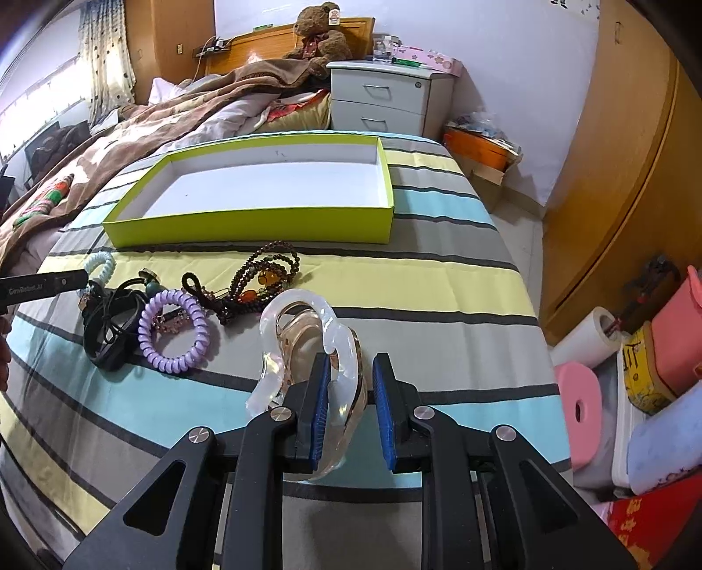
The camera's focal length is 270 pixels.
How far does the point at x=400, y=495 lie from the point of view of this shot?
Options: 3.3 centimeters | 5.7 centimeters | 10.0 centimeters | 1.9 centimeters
10.0 centimeters
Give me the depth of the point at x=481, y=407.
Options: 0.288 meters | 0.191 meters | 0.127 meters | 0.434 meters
0.127 meters
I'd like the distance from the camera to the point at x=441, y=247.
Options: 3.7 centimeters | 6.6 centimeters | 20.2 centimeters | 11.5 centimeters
20.2 centimeters
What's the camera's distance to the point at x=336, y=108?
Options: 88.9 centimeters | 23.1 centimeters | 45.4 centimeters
88.9 centimeters
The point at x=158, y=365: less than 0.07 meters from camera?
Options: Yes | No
No
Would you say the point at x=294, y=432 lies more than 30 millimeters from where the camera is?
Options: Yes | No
Yes
